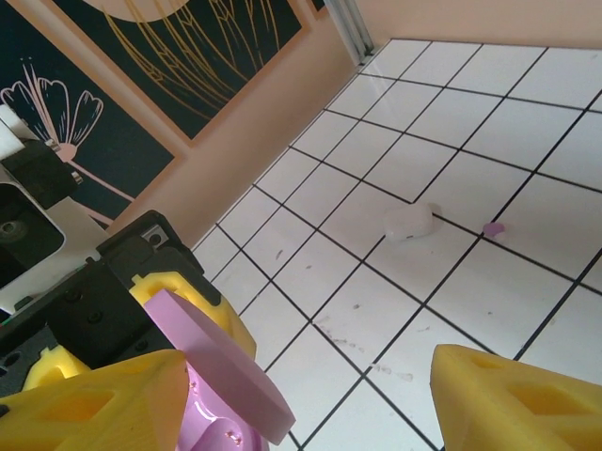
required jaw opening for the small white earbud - 2.3 inches
